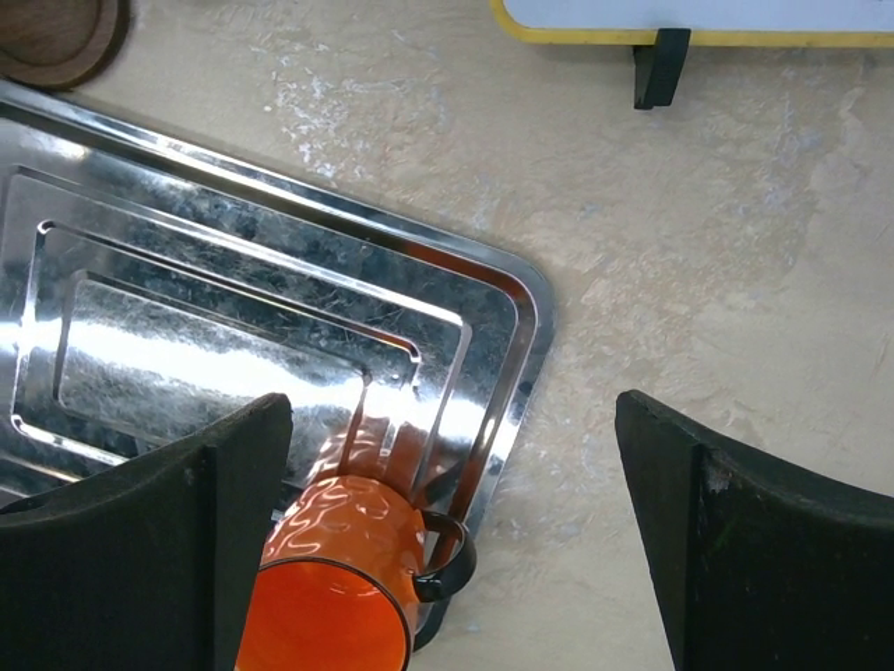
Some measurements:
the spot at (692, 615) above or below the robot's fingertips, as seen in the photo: below
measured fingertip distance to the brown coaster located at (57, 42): 28.5cm
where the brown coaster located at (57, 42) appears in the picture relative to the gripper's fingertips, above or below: above
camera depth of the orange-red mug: 32.3cm
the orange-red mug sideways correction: 6.6cm left
